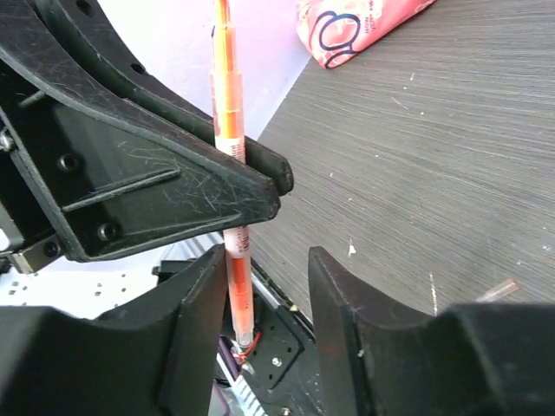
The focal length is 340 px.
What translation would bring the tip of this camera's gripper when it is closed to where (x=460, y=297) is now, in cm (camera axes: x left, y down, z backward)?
(-17.2, 6.0, -15.8)

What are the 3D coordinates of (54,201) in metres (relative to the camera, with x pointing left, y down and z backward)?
(0.078, -0.004, -0.120)

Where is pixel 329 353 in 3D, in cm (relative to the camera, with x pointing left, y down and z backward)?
(-1.6, 4.0, -9.6)

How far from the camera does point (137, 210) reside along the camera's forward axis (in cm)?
12.9

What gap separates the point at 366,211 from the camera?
16.31 inches

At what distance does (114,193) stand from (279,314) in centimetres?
34.9

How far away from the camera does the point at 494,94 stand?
36.0 cm

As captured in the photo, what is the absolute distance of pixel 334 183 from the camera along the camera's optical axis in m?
0.468

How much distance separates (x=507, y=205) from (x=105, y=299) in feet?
1.360

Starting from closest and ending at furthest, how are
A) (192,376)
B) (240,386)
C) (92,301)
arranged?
1. (192,376)
2. (92,301)
3. (240,386)

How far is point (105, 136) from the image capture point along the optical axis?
119mm

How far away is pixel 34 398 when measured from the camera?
35mm

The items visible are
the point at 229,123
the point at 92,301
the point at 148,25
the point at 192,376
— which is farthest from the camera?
the point at 148,25

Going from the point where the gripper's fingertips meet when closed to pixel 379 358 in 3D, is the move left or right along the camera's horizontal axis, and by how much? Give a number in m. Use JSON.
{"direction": "right", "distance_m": 0.019}

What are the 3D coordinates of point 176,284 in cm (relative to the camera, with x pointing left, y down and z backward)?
(2.7, 2.1, -9.7)

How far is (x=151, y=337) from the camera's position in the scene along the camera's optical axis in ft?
0.185

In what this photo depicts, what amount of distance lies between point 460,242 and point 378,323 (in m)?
0.307

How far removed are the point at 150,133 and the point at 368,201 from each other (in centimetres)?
34.6

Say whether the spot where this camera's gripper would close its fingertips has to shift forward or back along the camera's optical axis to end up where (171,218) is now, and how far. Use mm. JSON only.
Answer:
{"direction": "back", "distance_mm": 23}

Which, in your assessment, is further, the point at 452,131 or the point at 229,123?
the point at 452,131

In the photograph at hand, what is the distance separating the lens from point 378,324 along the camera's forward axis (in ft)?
0.202

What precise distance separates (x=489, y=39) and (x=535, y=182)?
19.5 cm

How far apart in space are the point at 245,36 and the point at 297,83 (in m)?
0.125

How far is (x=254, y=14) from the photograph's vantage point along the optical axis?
2.001 feet

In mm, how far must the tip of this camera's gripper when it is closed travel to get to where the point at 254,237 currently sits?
393

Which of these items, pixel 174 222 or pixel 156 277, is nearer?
pixel 174 222

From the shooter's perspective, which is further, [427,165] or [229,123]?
[427,165]
